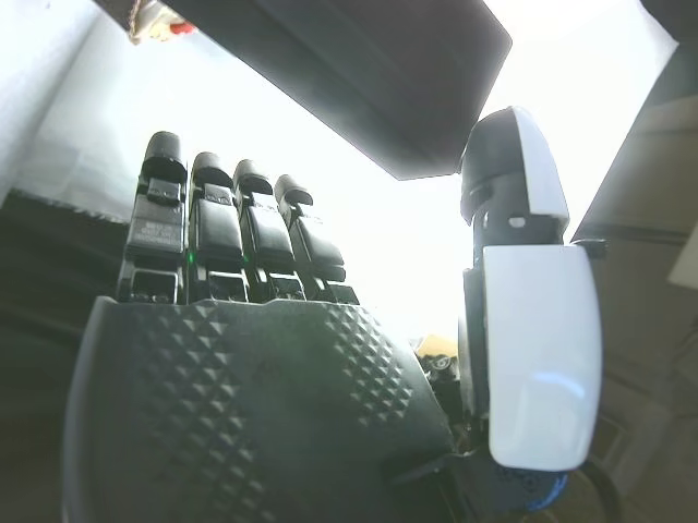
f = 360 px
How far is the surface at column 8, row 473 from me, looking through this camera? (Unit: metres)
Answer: 0.449 meters
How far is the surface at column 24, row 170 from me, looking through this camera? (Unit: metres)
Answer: 0.377 meters
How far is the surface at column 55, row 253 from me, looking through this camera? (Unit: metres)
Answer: 0.674 meters
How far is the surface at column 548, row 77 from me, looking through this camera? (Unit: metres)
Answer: 0.551 meters
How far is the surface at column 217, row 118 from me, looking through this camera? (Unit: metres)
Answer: 0.418 meters
